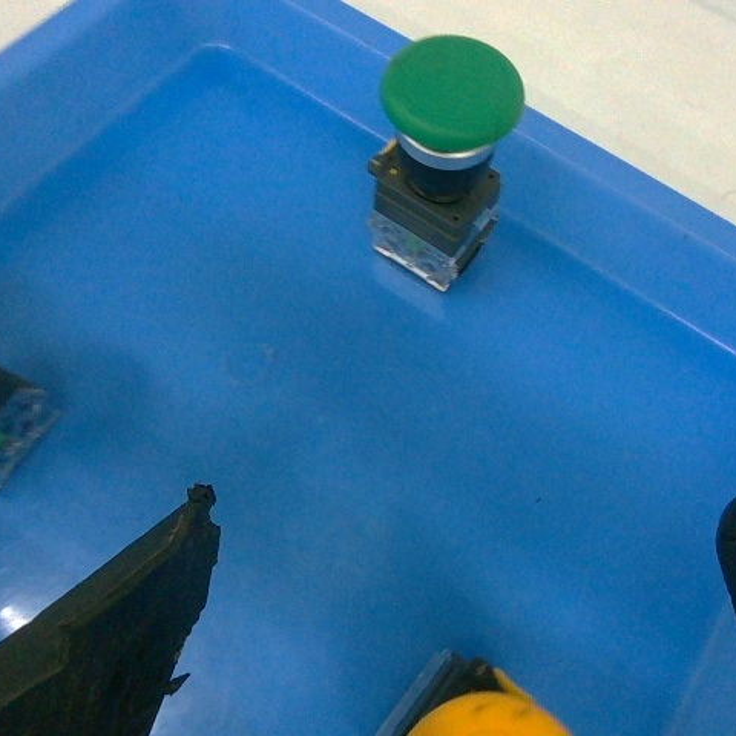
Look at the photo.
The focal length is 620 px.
Input: Which is farther from the fingertips of the gripper in this image, the tray located at column 491, row 468 or the yellow cap located at column 479, row 713?
Output: tray
Input: Does the yellow cap located at column 479, row 713 need to move down or up in the image so that it reaches the green button?
Output: up
Input: would the gripper's fingertips end up beyond the green button after going 70 millimetres forward? (yes/no)
Output: no
